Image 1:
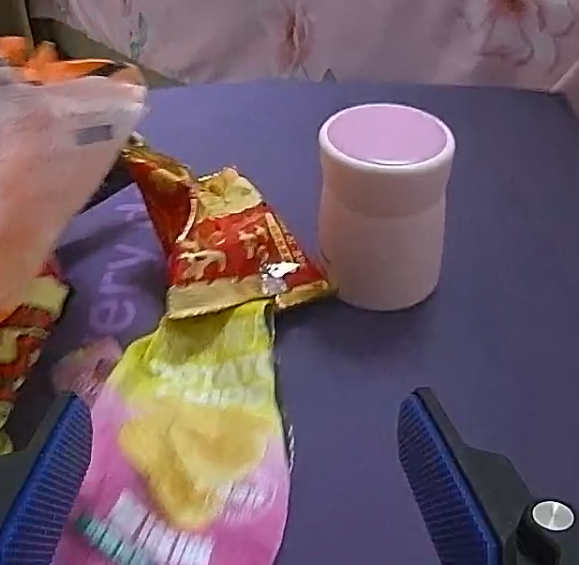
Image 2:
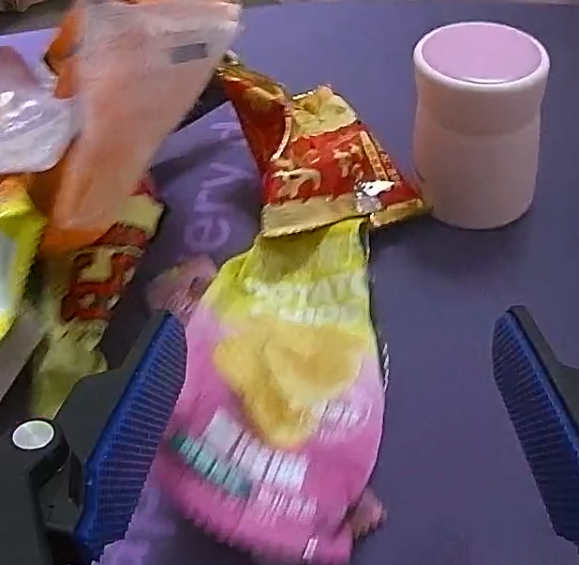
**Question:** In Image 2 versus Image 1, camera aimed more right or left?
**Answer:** left

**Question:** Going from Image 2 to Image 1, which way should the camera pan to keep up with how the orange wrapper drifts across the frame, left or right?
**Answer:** left

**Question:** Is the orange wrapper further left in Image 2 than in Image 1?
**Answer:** no

